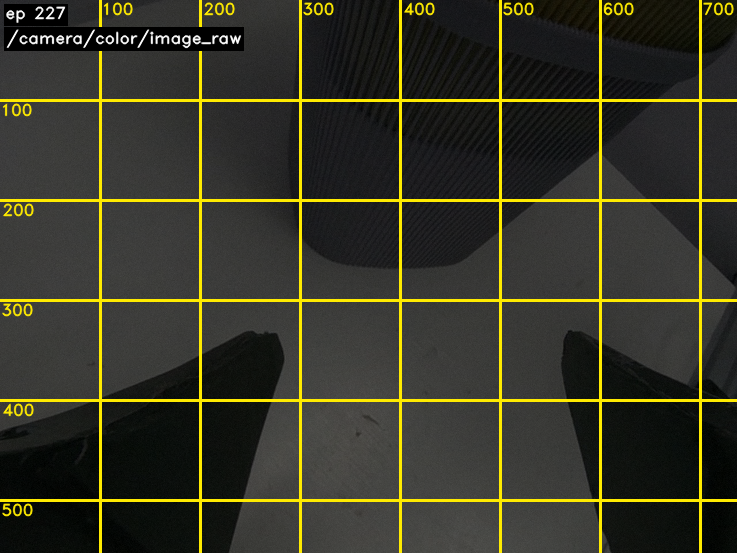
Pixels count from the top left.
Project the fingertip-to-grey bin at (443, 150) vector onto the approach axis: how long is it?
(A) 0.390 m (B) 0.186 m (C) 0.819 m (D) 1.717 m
B
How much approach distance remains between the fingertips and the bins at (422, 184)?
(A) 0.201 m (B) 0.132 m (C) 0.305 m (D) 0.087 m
A
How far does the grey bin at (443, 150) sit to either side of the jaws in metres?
Right: 0.015 m.
